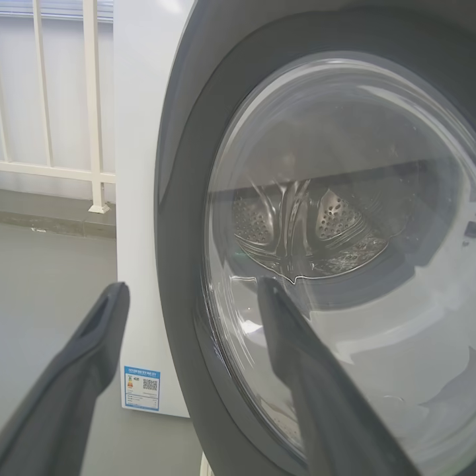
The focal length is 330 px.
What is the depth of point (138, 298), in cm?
49.5
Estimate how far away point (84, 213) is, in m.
1.285
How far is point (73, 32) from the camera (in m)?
1.019
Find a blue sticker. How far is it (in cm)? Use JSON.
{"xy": [142, 385], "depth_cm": 57.0}
